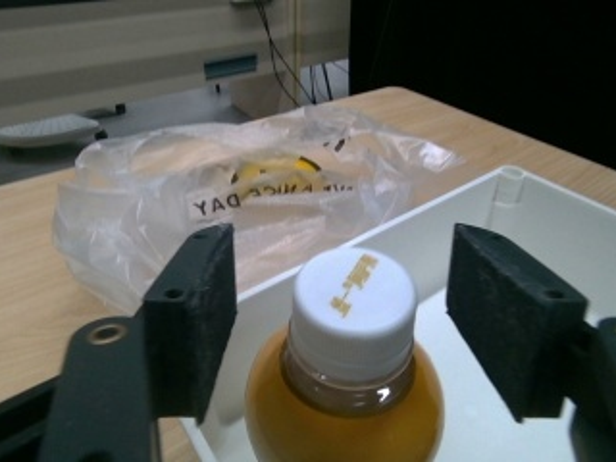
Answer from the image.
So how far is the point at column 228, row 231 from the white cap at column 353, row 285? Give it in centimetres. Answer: 3.3 cm
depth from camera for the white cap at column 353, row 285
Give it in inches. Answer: 3.9 in
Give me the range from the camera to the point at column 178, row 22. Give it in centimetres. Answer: 135.5 cm
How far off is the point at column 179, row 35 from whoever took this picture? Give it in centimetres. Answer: 138.2 cm
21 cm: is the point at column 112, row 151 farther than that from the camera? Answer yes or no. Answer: Yes
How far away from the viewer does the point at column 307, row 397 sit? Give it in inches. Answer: 4.2 in
